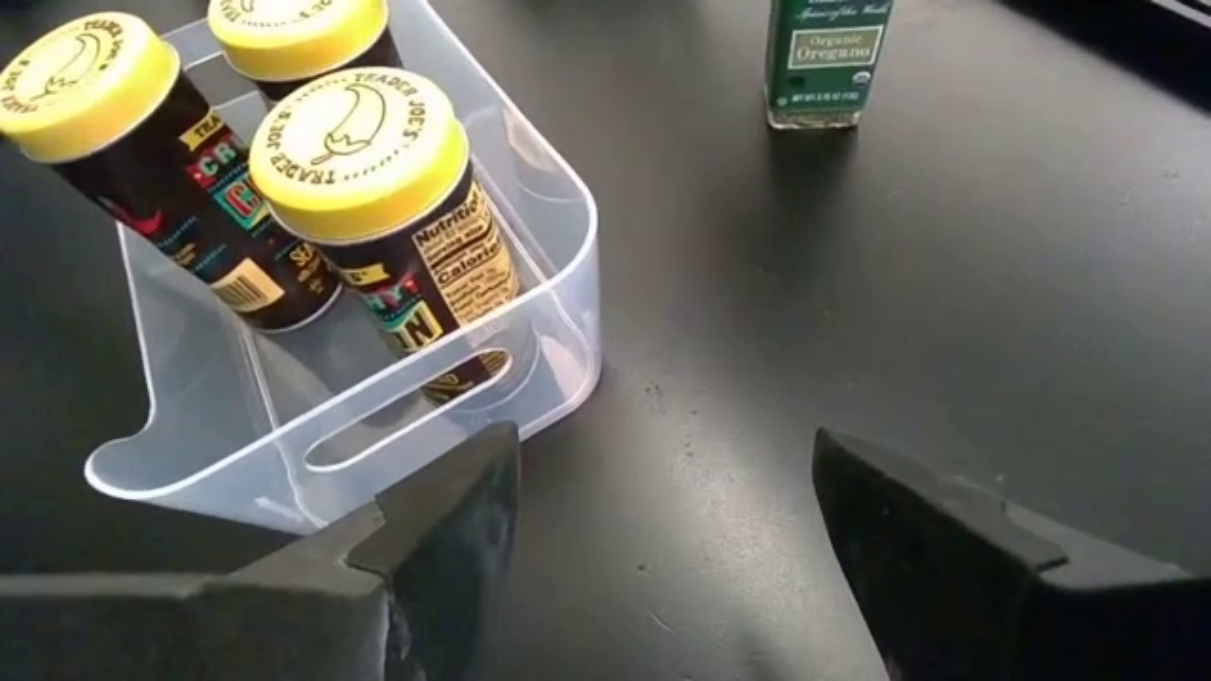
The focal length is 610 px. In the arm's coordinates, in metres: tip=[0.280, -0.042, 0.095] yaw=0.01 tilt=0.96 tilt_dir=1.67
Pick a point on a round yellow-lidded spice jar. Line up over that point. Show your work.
Round yellow-lidded spice jar: at (288, 38)
Going straight down, the gripper lands at: (689, 582)
Gap right in the picture ≈ -0.101 m
Gap up in the picture ≈ 0.121 m
Picture right, in the arm's axes = (cos(yaw), sin(yaw)) = (cos(0.01), sin(0.01)) = (1.000, 0.010)
Picture up, in the arm's axes = (-sin(yaw), cos(yaw)) = (-0.010, 1.000)
Move = gap right * picture right + gap up * picture up = -0.101 * (1.000, 0.010) + 0.121 * (-0.010, 1.000) = (-0.102, 0.120) m
New position = tip + move = (0.280, -0.042) + (-0.102, 0.120) = (0.178, 0.078) m
Distance to move = sqrt((-0.102)^2 + 0.120^2) = 0.157 m
Lined up before the move (within 0.02 m)? 0.157 >= 0.02, so no
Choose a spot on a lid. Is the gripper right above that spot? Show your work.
Lid: at (360, 154)
Going straight down, the gripper lands at: (689, 582)
Gap right in the picture ≈ -0.067 m
Gap up in the picture ≈ 0.069 m
Picture right, in the arm's axes = (cos(yaw), sin(yaw)) = (cos(0.01), sin(0.01)) = (1.000, 0.010)
Picture up, in the arm's axes = (-sin(yaw), cos(yaw)) = (-0.010, 1.000)
Move = gap right * picture right + gap up * picture up = -0.067 * (1.000, 0.010) + 0.069 * (-0.010, 1.000) = (-0.068, 0.068) m
New position = tip + move = (0.280, -0.042) + (-0.068, 0.068) = (0.212, 0.026) m
Distance to move = sqrt((-0.068)^2 + 0.068^2) = 0.096 m
Lined up (within 0.02 m)? 0.096 >= 0.02, so no
